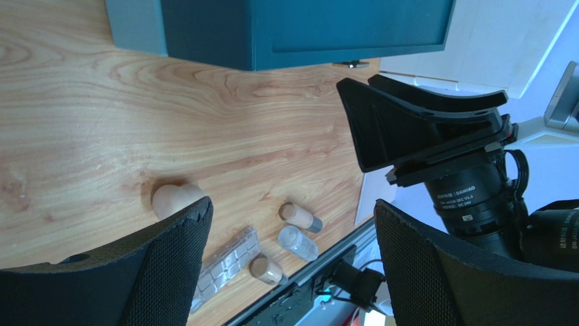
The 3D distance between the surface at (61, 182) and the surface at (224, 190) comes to 17.3cm.
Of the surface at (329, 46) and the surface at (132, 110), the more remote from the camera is the surface at (132, 110).
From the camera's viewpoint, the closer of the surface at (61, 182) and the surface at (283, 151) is the surface at (61, 182).
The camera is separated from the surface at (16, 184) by 21.2cm.
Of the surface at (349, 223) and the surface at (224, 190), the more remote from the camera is the surface at (349, 223).
